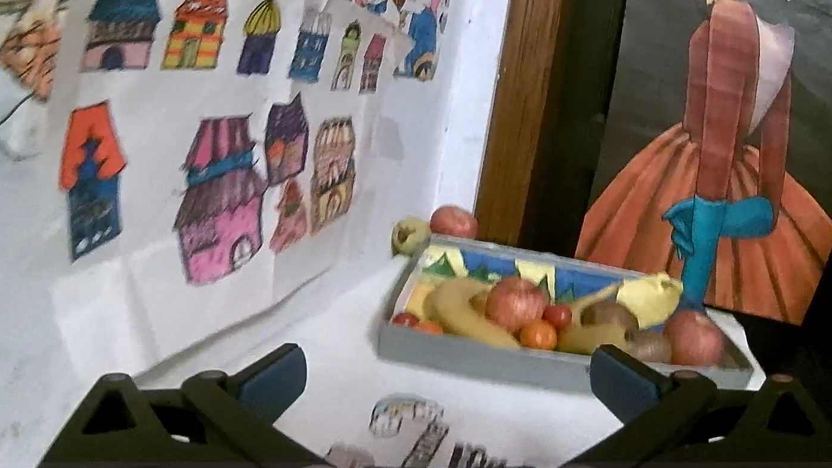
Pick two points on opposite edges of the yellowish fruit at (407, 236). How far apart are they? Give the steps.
Actual size ≈ 5.1 cm
Edges: (391, 234), (429, 239)
Size in the image = √((429 − 391)² + (239 − 234)²) = 38 px
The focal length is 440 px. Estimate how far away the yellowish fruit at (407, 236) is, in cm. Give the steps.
Distance = focal length × actual size / size in the image = 440 × 5.1 / 38 = 59.1 cm
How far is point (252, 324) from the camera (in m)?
0.337
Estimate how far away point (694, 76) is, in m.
0.726
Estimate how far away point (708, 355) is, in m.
0.356
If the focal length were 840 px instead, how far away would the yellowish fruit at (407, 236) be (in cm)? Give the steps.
Distance = focal length × actual size / size in the image = 840 × 5.1 / 38 = 112.7 cm
